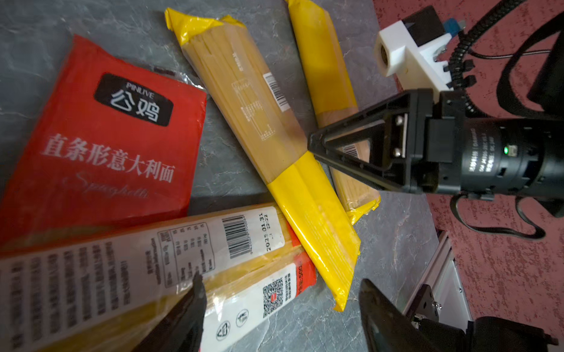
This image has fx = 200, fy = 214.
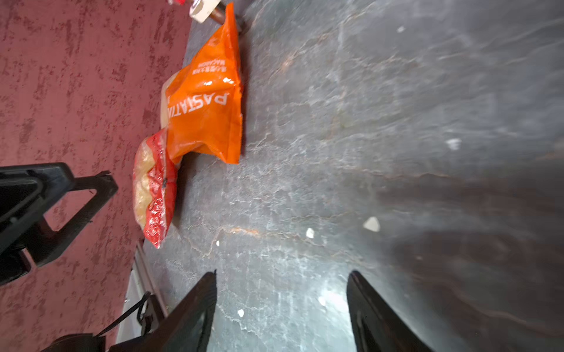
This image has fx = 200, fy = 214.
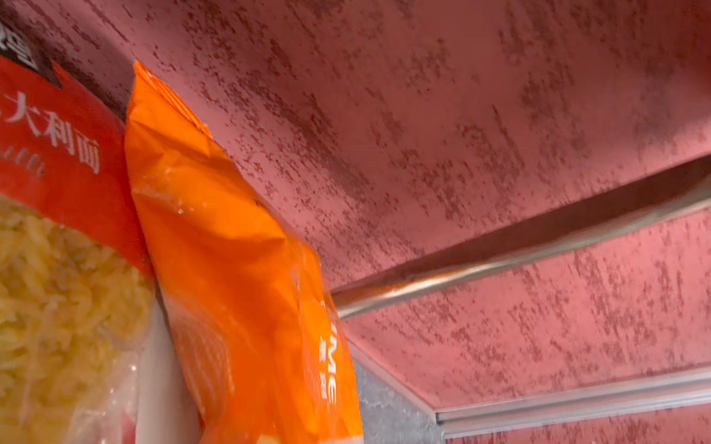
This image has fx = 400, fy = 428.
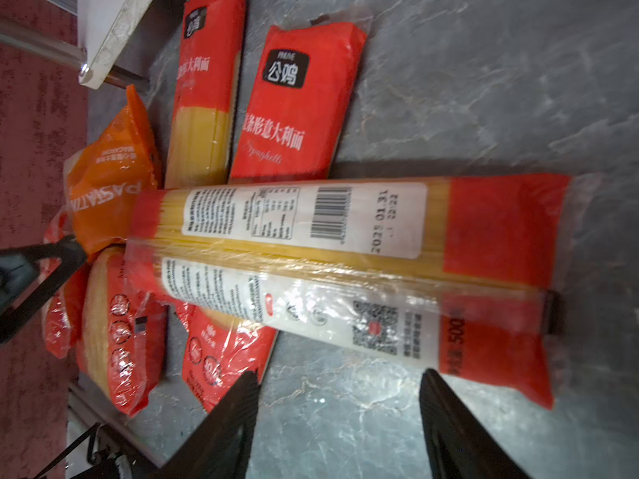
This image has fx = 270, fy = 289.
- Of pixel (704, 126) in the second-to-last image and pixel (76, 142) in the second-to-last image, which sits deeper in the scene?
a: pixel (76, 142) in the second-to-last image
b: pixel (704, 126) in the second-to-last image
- b: pixel (704, 126) in the second-to-last image
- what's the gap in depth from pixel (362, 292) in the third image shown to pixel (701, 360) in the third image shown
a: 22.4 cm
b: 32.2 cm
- a: 22.4 cm
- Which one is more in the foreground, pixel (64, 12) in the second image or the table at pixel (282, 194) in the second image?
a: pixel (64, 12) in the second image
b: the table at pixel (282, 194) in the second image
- b: the table at pixel (282, 194) in the second image
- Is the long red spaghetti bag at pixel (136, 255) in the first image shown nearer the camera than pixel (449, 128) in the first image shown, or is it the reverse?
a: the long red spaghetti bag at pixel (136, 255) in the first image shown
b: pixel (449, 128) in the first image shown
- a: the long red spaghetti bag at pixel (136, 255) in the first image shown
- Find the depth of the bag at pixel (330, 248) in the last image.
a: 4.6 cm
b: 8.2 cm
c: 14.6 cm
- c: 14.6 cm
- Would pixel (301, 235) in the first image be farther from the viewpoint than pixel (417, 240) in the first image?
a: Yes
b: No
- b: No
